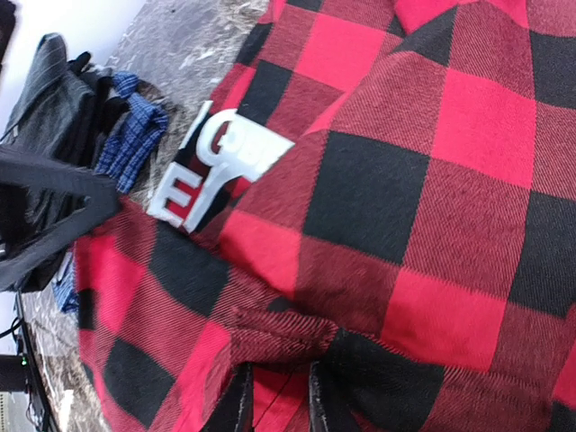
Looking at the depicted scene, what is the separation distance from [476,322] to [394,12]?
13.9 centimetres

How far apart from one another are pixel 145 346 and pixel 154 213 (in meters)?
0.084

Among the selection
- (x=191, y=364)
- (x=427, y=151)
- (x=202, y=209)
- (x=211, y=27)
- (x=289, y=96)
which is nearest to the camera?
(x=427, y=151)

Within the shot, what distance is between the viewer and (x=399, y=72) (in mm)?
102

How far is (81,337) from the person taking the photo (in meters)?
0.149

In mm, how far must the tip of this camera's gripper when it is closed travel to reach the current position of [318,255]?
43

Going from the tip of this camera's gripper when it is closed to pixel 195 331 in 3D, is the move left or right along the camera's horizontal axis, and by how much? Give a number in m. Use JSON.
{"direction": "left", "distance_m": 0.037}

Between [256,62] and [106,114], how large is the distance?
0.142 meters

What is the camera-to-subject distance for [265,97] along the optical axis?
0.155 m

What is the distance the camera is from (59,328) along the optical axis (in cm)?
28.8

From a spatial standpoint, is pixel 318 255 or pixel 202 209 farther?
pixel 202 209

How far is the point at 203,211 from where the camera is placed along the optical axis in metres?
0.170

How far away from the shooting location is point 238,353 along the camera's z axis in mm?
91

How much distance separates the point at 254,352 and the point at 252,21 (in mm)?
228

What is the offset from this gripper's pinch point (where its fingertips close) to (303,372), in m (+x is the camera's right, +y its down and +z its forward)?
(0.008, 0.001, 0.002)

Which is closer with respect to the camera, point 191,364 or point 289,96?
point 191,364

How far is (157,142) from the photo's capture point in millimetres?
235

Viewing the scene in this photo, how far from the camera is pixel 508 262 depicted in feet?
0.254

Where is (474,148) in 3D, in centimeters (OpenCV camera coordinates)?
(6.7, -2.3, 8.9)

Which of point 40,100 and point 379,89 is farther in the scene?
point 40,100

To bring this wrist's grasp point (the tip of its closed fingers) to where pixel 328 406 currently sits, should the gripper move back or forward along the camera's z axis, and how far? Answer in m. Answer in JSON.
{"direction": "back", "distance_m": 0.028}

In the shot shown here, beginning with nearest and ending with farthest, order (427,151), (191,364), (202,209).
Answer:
(427,151) < (191,364) < (202,209)

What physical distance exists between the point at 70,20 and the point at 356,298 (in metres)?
0.582

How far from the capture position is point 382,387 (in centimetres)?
8.4

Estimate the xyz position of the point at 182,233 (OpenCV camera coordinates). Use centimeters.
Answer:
(-4.4, 0.8, 13.3)

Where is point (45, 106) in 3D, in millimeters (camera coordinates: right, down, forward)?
(-198, -93, 196)

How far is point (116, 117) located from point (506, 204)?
266mm
